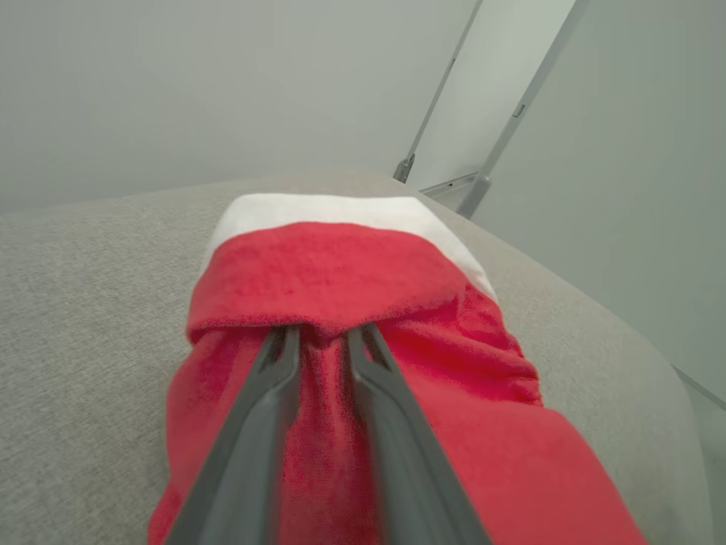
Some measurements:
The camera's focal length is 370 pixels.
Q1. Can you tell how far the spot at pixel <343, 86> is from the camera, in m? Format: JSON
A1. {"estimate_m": 0.764}

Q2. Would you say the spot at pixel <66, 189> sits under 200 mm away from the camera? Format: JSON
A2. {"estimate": false}

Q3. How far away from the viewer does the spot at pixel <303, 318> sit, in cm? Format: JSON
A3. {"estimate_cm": 9.4}

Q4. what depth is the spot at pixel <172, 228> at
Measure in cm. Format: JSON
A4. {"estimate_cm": 26.9}

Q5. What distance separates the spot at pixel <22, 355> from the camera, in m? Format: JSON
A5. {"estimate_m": 0.148}

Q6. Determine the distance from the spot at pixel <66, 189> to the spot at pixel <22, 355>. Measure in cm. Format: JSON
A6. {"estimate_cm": 45.8}

